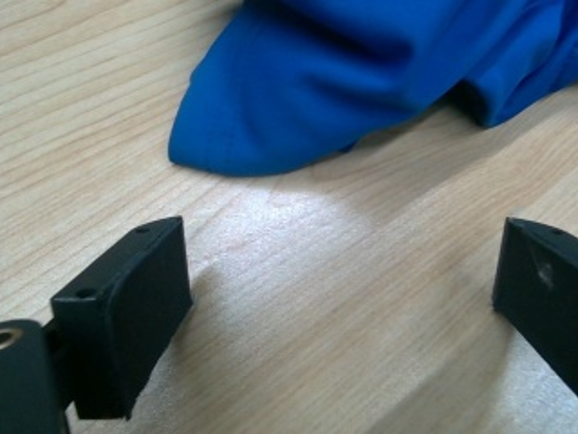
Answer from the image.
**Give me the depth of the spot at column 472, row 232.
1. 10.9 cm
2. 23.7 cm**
1

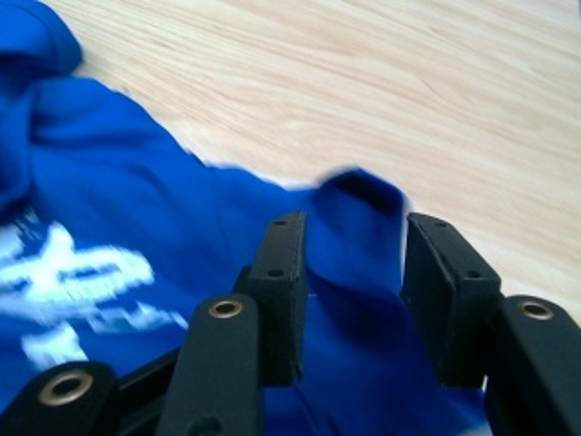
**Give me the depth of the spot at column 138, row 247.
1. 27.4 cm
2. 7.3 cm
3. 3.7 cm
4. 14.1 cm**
4

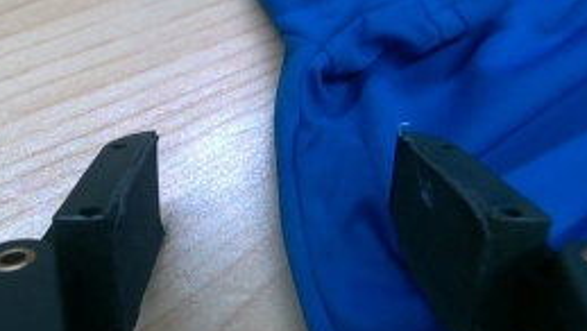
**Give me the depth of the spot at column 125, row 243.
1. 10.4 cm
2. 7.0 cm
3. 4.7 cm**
2

